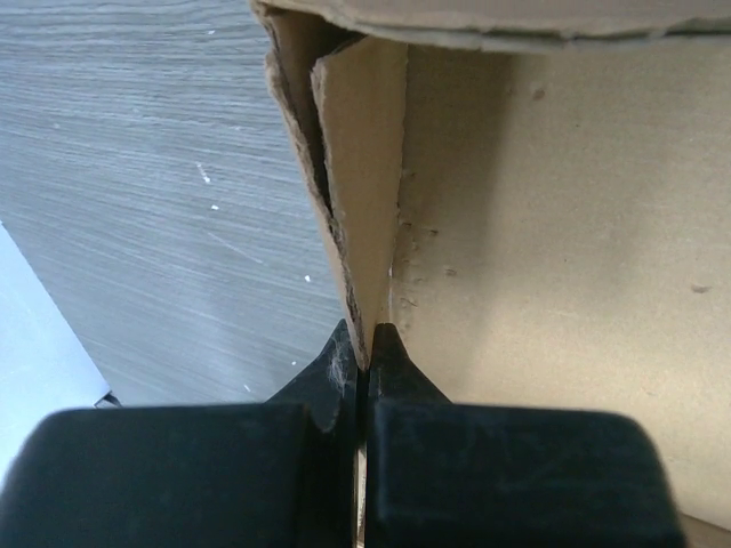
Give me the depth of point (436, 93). 5.1 in, roughly.
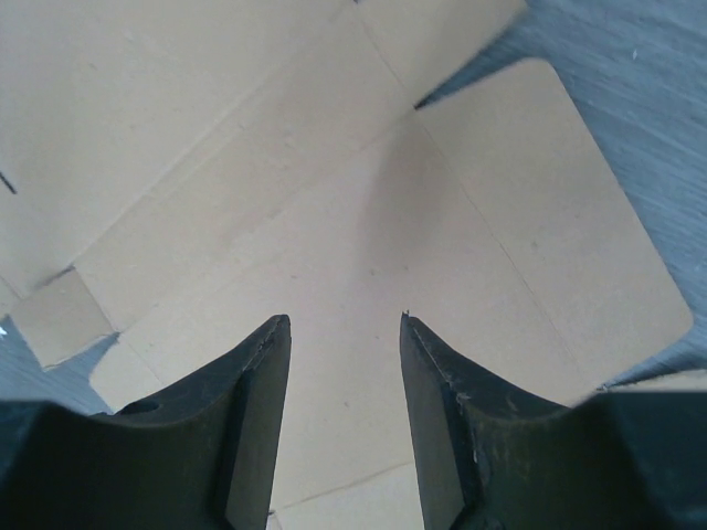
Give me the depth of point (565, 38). 7.3 in, roughly.
